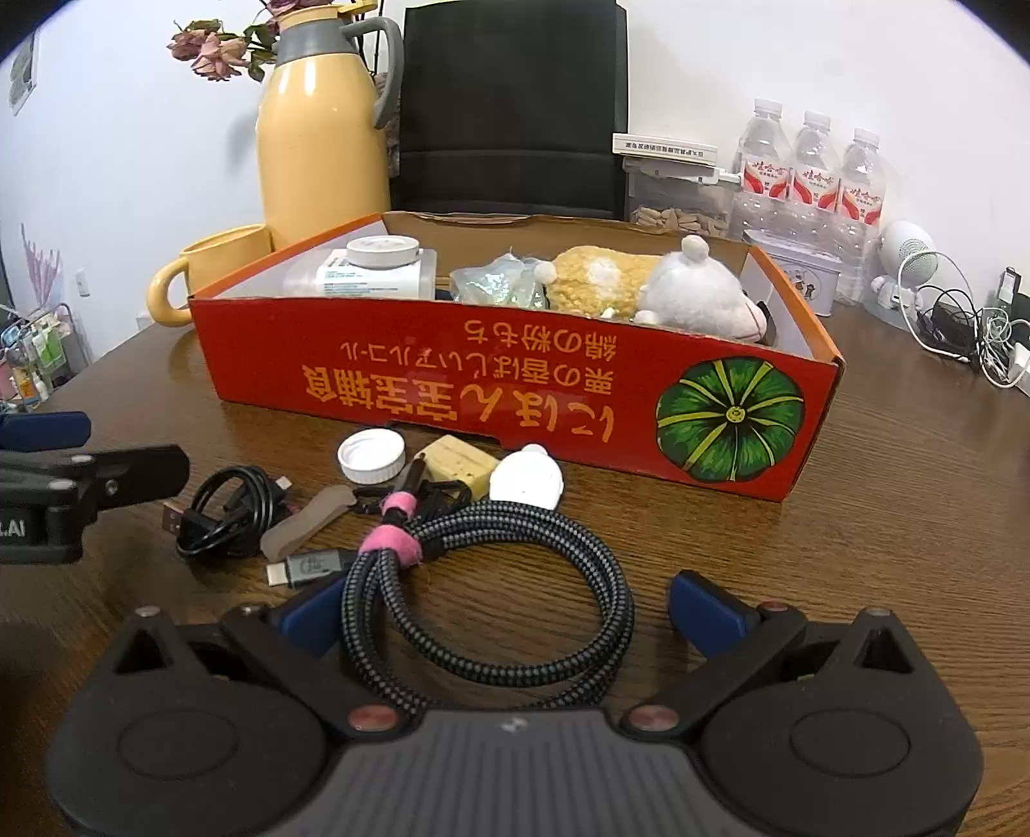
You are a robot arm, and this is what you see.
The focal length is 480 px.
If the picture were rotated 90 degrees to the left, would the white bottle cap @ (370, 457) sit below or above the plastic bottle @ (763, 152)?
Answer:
below
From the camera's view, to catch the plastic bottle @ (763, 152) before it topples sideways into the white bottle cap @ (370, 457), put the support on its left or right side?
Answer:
left
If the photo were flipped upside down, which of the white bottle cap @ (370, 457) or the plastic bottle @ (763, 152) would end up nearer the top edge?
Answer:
the white bottle cap
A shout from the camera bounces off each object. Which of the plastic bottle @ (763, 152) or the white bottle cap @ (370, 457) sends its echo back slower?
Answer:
the plastic bottle
